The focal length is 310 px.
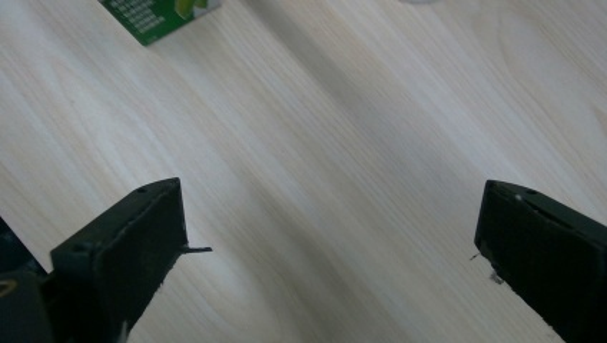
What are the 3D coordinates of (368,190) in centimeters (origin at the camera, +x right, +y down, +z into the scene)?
(3.2, 1.0, 15.4)

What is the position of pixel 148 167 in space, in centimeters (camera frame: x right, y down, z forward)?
(-7.6, -0.2, 15.1)

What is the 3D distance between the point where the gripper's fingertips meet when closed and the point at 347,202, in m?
0.044

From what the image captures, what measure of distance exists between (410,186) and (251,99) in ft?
0.298

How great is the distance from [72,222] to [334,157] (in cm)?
13.0

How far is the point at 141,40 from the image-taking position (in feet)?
0.500

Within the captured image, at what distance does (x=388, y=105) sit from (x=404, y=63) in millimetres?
24

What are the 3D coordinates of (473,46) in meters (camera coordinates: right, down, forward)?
(0.090, -0.066, 0.163)

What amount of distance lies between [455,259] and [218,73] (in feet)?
0.494

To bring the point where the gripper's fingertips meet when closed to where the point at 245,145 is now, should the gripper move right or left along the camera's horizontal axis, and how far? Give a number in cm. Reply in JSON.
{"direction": "left", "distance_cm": 3.7}

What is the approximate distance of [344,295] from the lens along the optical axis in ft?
0.491

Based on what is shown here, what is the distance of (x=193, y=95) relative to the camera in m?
0.155

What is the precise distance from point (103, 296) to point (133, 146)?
4.37 inches

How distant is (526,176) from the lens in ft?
0.519

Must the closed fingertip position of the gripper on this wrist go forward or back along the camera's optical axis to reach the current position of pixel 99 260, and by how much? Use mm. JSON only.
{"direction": "back", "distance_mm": 56}

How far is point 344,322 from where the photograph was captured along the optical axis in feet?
0.488

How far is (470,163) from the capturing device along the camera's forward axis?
0.158 m

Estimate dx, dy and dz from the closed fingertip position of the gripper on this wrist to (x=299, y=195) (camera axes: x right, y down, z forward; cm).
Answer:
(-1.0, 0.5, 4.1)

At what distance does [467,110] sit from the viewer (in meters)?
0.160

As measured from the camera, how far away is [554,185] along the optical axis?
0.519ft

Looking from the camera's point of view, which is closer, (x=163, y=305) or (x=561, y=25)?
(x=163, y=305)

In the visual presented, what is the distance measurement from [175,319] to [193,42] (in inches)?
5.38

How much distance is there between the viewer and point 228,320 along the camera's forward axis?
14.7 cm
